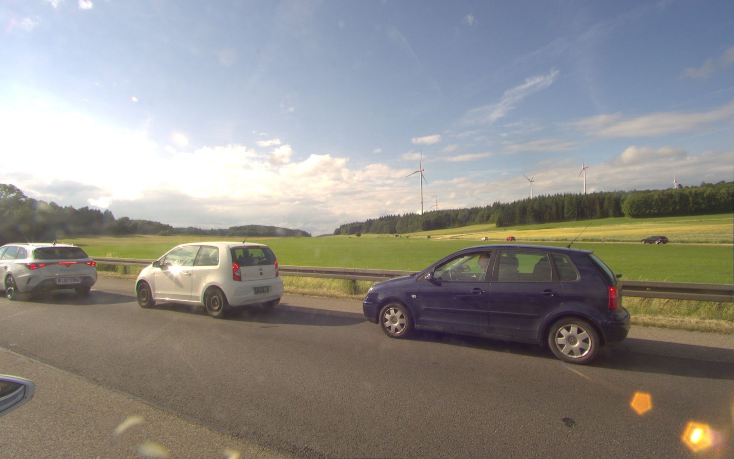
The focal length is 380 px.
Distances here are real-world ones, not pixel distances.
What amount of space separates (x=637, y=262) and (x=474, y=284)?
139 feet

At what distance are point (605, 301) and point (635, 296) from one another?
11.7ft

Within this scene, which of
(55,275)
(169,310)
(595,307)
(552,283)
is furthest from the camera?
(55,275)

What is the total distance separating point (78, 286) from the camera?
10336mm

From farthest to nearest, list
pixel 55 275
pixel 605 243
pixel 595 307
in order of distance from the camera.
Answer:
pixel 605 243 → pixel 55 275 → pixel 595 307

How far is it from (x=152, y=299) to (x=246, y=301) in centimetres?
264

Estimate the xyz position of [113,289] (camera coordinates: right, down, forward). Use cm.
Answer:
(-796, 159, 1177)

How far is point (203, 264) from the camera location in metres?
7.71

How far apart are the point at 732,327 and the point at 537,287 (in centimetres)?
431

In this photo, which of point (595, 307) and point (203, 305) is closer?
point (595, 307)

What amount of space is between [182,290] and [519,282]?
21.5ft

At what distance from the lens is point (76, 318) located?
23.8 ft

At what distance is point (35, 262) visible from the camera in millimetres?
9548

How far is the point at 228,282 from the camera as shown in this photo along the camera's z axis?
7300 millimetres

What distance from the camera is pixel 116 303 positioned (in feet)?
29.7

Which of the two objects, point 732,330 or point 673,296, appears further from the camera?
point 673,296

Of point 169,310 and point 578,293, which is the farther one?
point 169,310

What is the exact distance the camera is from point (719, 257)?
4315 cm

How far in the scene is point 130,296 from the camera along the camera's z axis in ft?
33.9

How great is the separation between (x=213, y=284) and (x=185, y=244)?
1.42 m

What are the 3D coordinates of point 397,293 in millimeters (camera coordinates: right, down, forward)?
(463, 852, 5788)

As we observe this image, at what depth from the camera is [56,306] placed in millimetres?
8470

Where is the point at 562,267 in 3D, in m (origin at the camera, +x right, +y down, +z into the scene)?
(2.85, 0.43, 5.50)
